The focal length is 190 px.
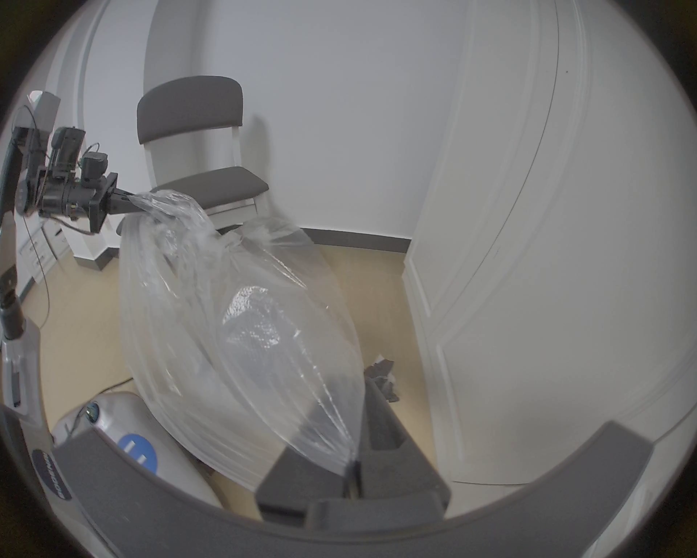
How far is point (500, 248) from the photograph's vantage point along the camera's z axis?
289 mm

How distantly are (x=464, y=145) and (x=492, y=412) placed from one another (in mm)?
611

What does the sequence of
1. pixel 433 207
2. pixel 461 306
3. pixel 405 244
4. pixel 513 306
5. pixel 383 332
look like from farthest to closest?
pixel 405 244, pixel 383 332, pixel 433 207, pixel 461 306, pixel 513 306

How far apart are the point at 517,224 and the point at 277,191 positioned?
91.4 centimetres

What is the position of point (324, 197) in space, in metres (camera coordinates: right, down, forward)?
(-0.114, -0.388, 0.847)

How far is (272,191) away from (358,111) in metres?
0.528

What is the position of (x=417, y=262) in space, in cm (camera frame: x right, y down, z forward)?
(26.4, -6.6, 68.8)

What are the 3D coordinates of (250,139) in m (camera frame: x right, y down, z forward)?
(-0.429, -0.614, 0.645)

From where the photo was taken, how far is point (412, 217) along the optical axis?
2.958 feet

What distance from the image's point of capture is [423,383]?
52.7 cm

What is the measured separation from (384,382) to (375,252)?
29.43 inches

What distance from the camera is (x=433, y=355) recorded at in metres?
0.487

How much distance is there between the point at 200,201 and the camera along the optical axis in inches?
13.21

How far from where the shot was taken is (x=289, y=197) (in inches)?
33.10

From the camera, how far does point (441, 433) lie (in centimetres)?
36.3

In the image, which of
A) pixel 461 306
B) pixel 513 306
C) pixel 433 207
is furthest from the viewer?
pixel 433 207

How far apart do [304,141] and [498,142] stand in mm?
707

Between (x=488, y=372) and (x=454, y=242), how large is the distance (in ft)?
1.053

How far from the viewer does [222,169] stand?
0.546 m

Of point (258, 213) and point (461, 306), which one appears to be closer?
point (461, 306)

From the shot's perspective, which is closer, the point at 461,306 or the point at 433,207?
the point at 461,306

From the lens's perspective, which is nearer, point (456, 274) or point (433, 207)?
point (456, 274)

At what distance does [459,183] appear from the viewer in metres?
0.422
